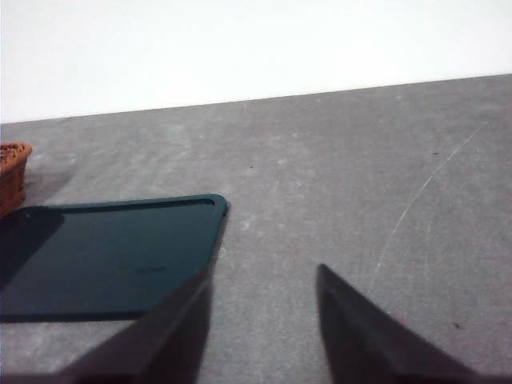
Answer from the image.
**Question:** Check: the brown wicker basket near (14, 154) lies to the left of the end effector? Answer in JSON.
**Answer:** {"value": true}

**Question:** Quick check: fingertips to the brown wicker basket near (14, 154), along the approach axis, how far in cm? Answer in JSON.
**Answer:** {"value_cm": 31.9}

